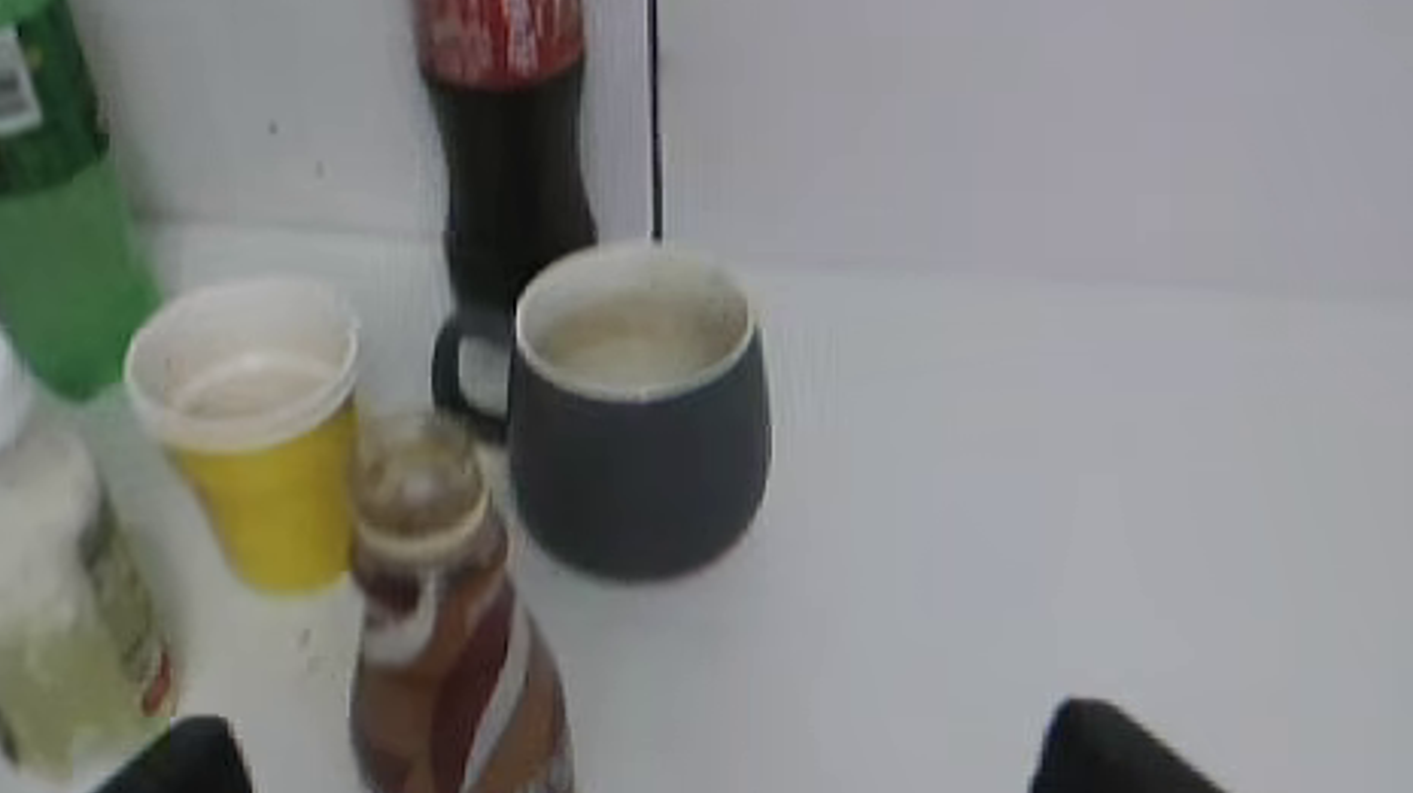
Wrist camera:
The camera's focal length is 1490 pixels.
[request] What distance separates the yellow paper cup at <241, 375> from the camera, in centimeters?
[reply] 48.3 centimeters
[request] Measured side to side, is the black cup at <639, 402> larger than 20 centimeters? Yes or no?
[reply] no
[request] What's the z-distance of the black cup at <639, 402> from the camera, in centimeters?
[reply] 43.9 centimeters
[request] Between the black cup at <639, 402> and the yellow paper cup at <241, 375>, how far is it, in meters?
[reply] 0.137 meters
